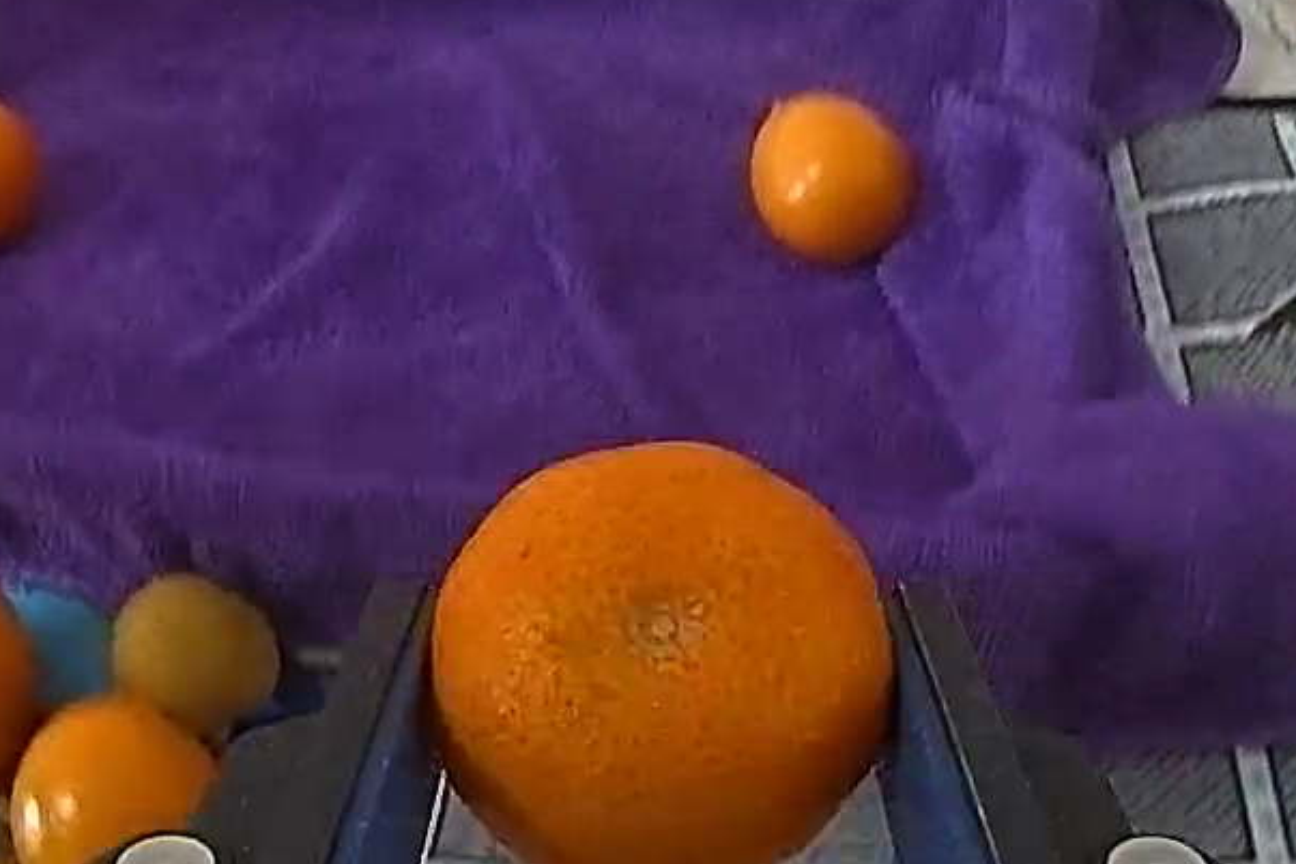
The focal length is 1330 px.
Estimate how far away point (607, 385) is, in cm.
24.6
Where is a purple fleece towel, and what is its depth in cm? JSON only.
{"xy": [400, 209], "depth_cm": 29.5}
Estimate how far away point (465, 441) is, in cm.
24.1
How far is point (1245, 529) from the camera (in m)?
0.169
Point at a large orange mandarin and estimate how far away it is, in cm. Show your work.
Location: (663, 665)
Edges: (433, 706), (887, 630)
Size in the image = sqrt((887 - 433)^2 + (706 - 630)^2) = 460 px
Real size: about 3.7 cm
Depth = focal length * real size / size in the image = 1330 * 3.7 / 460 = 10.7 cm
